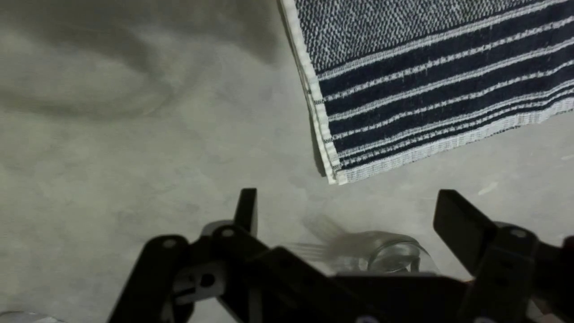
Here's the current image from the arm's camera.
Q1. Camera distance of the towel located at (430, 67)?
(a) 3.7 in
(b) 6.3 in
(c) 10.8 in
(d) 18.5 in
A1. c

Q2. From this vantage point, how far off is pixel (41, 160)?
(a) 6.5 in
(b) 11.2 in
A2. b

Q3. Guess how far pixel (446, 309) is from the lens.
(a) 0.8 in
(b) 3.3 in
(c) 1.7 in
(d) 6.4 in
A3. b

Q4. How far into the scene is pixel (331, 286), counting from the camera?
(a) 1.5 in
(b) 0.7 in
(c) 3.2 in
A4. c

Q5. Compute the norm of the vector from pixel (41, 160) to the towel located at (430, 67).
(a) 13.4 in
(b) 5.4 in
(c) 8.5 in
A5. a

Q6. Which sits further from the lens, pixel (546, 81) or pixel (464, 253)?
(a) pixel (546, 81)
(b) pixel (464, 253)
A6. a

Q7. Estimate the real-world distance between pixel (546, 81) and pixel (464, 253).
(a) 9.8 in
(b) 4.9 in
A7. a

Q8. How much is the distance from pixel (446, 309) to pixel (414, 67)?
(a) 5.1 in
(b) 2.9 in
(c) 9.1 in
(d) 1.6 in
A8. c

